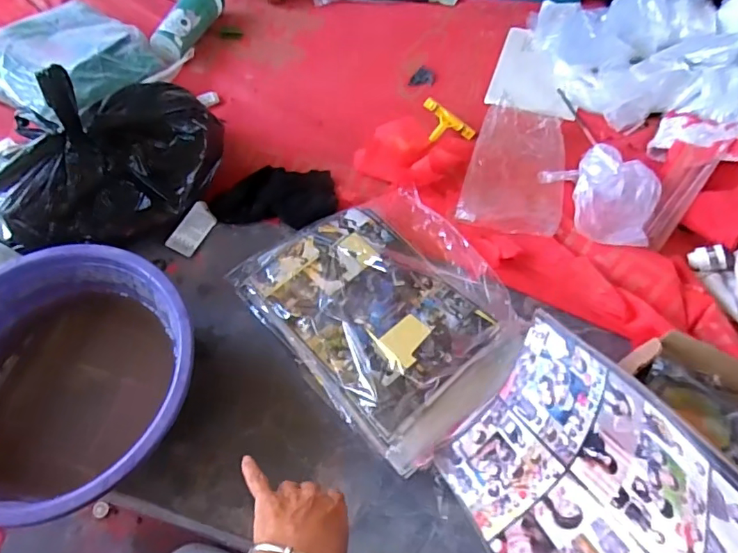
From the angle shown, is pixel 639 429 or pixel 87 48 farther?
pixel 87 48

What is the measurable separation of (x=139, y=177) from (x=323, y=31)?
1.708 feet

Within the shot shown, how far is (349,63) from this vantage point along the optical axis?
92.6cm

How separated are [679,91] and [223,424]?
798 mm

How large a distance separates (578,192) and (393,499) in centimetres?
44.1

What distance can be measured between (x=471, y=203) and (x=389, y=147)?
13.8 centimetres

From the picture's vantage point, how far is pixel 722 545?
0.31m

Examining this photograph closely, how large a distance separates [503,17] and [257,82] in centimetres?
47.6

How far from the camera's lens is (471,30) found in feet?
3.16

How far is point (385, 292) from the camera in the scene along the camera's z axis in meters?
0.64

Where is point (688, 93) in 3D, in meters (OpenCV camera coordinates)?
(0.453, -0.266, 0.805)

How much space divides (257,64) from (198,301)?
1.658 feet

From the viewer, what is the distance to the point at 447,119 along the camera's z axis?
81.1cm

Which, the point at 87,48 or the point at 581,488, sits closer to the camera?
the point at 581,488

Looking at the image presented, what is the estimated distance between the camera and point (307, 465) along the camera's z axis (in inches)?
21.82

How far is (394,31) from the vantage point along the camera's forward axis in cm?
96.8

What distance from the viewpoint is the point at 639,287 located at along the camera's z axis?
671 mm

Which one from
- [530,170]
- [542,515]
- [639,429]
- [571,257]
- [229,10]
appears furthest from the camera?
[229,10]

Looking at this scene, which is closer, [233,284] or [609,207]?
[233,284]

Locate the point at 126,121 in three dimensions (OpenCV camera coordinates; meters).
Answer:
(-0.321, -0.206, 0.637)

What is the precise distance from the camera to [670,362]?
1.582ft

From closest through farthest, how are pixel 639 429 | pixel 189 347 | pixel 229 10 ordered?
pixel 639 429
pixel 189 347
pixel 229 10

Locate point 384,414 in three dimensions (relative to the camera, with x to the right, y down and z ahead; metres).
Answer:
(0.014, 0.145, 0.550)
